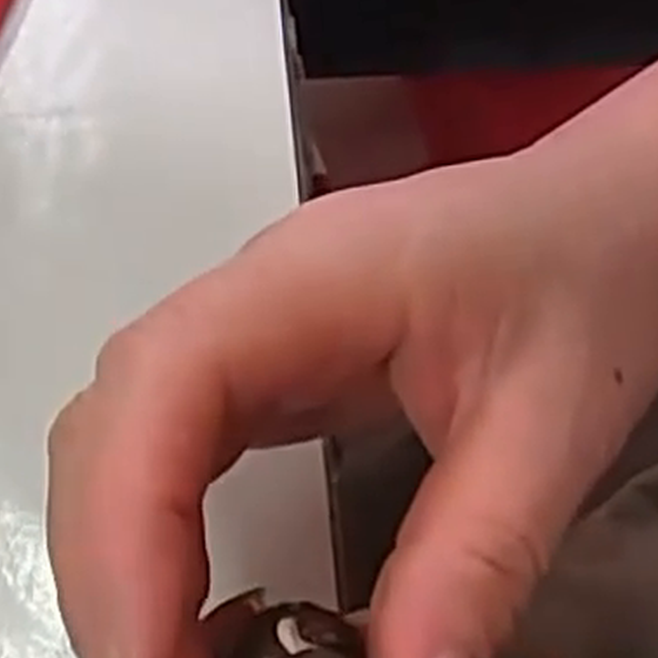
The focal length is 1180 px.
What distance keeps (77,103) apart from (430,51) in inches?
14.30

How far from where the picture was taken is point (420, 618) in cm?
16.7

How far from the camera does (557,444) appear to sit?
0.185 m

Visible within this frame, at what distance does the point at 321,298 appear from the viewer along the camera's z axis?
0.172 metres

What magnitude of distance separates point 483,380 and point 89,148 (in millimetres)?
147

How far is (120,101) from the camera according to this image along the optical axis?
304mm

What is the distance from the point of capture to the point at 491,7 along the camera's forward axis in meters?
0.596

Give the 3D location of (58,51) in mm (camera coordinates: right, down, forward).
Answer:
(-73, -75, 308)

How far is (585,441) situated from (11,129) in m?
0.175

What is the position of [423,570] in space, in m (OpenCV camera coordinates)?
(0.013, 0.033, 0.171)

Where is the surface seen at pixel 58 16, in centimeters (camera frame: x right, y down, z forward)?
(-7.4, -8.6, 31.2)

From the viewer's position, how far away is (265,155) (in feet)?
0.994

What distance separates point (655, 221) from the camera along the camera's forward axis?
21.5 centimetres

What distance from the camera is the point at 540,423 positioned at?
0.607ft

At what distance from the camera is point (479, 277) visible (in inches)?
7.29
